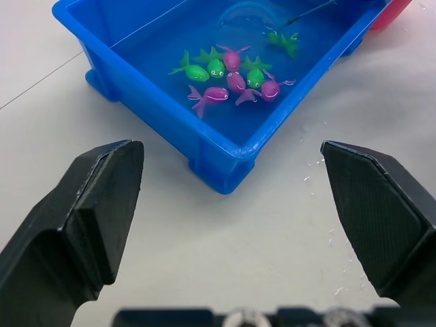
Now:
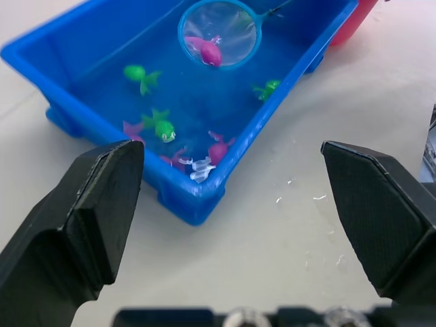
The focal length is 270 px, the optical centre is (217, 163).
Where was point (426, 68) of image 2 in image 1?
out of view
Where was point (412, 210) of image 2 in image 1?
on the gripper
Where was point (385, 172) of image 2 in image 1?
on the gripper
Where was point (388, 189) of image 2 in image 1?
on the gripper
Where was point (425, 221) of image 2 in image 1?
on the gripper
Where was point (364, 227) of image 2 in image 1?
on the gripper
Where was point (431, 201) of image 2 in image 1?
on the gripper
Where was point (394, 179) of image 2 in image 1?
on the gripper
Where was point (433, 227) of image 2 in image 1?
on the gripper
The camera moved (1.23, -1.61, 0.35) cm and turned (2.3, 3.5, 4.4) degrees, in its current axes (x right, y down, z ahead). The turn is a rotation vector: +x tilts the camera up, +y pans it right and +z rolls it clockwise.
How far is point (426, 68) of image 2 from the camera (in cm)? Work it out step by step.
Match in image 1: out of view, so can't triangulate
Estimated depth ≈ 38.6 cm
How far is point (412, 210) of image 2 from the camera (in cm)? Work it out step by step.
Match in image 1: it moves with the camera, so can't triangulate
Estimated depth ≈ 5.8 cm
